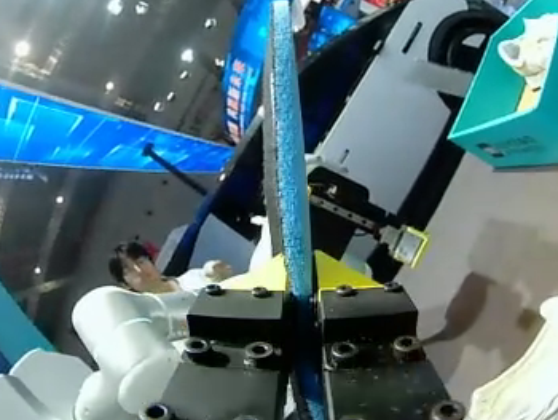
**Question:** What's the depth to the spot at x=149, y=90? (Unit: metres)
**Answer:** around 5.83 meters

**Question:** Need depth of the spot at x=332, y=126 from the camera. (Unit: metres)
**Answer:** around 2.69 meters

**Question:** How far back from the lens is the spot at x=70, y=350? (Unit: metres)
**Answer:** around 6.77 meters

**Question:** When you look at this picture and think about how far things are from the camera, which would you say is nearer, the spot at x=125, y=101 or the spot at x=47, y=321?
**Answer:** the spot at x=125, y=101

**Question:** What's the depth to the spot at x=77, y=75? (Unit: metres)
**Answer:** around 4.70 meters

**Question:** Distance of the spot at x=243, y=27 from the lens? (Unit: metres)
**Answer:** around 5.71 meters

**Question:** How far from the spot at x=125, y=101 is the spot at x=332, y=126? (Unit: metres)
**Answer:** around 4.60 meters

